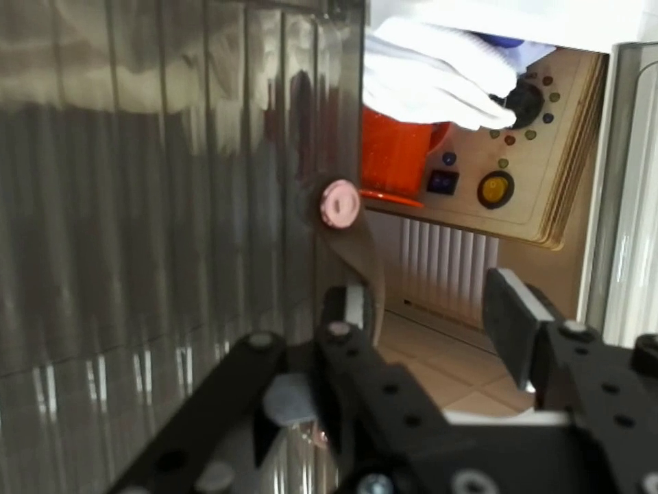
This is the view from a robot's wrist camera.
Input: For this image, determine the depth of the wooden board at pixel [547, 171].
Output: 27.6 centimeters
Input: In this picture, how far from the camera is the red cup at pixel [396, 151]?
Output: 28.7 centimeters
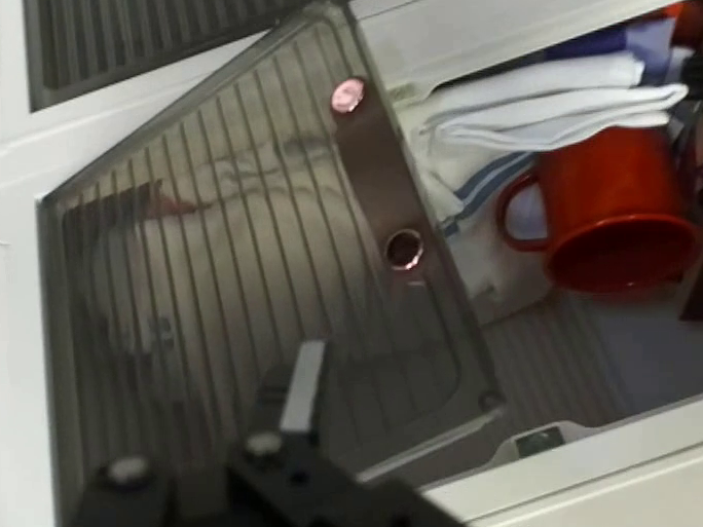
Input: For this image, determine the depth of the red mug at pixel [613, 180].
Output: 42.5 centimeters
Input: In this picture, how far from the camera is point [358, 8]?
Output: 42.8 centimeters
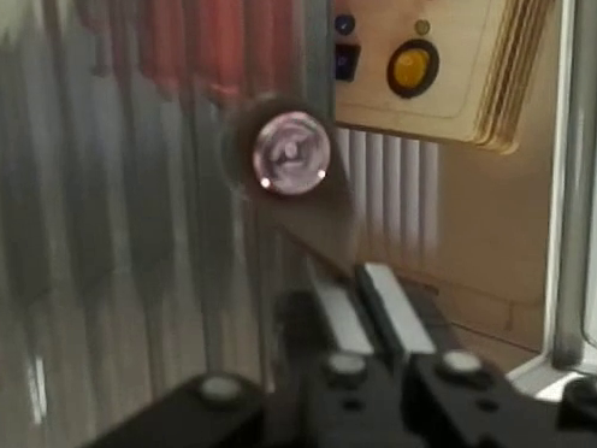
Input: For this image, determine the depth of the tan panel at pixel [471, 37].
Output: 33.7 centimeters
Input: In this picture, how far from the camera is the brown handle at pixel [318, 210]?
Output: 17.0 centimeters
